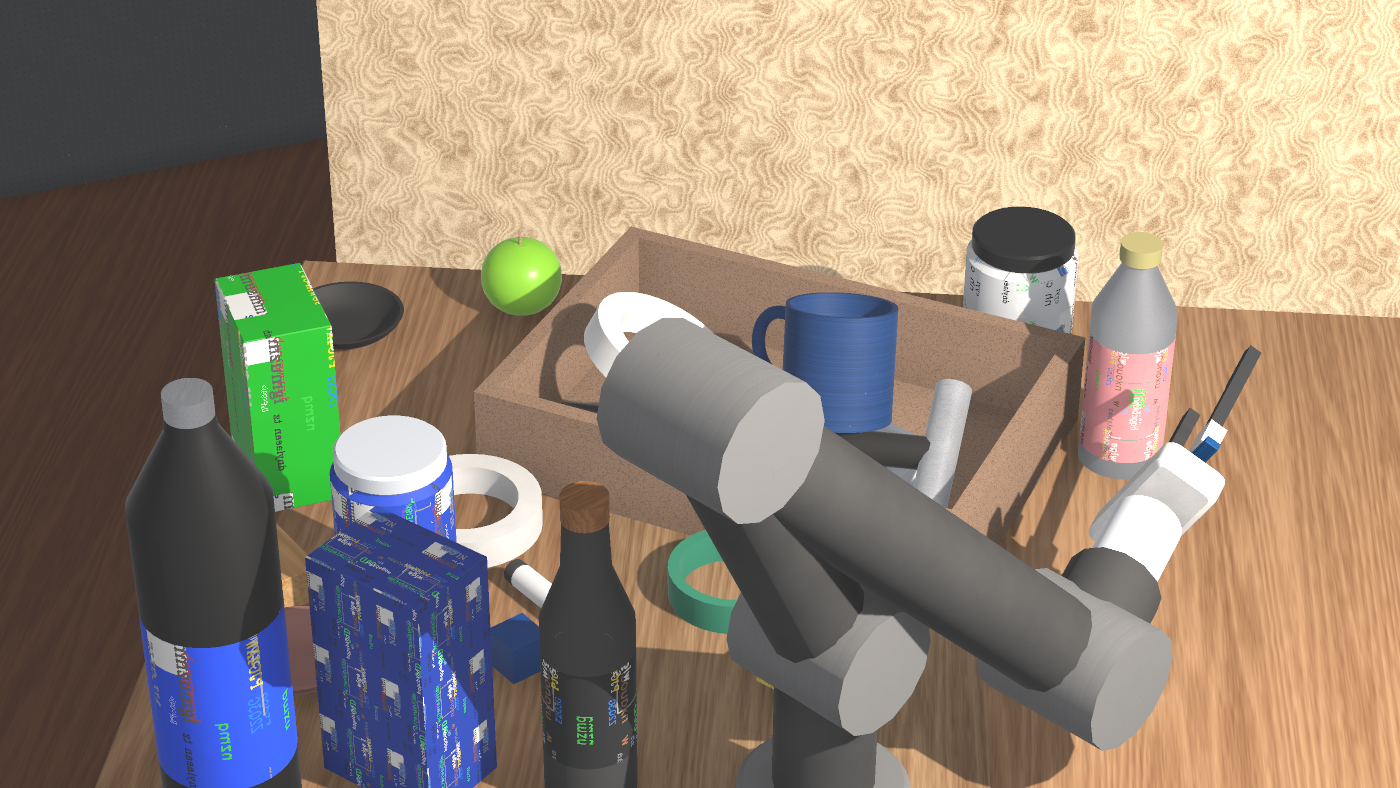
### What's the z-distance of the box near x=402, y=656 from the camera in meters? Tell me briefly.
Estimated at 1.76 m.

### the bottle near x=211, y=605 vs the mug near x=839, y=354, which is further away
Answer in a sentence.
The mug is farther.

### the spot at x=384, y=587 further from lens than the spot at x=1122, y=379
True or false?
false

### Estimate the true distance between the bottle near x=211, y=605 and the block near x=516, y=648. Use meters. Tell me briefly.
About 0.28 m apart.

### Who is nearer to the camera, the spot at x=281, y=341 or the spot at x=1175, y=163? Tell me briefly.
Should be the spot at x=281, y=341.

